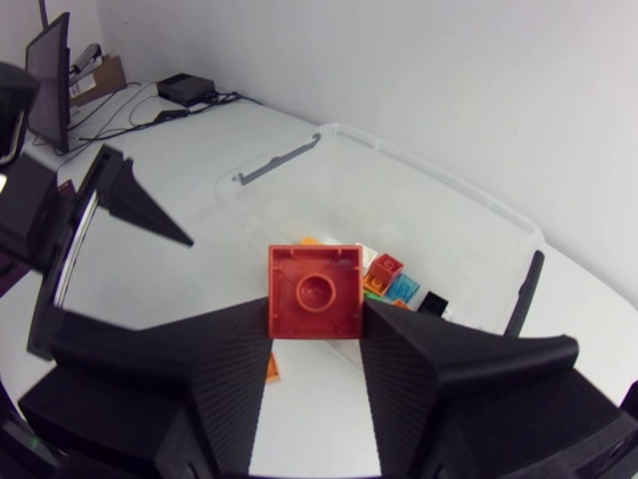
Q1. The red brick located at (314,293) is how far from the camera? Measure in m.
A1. The depth is 0.102 metres.

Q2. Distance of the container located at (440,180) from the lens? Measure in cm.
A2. I'd estimate 29.4 centimetres.

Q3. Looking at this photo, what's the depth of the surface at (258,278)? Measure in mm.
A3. The camera is 414 millimetres from the surface at (258,278).

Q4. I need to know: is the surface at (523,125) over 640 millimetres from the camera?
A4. no

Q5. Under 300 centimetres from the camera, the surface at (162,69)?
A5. yes

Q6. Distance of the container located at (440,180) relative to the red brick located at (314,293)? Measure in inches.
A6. I get 9.6 inches.

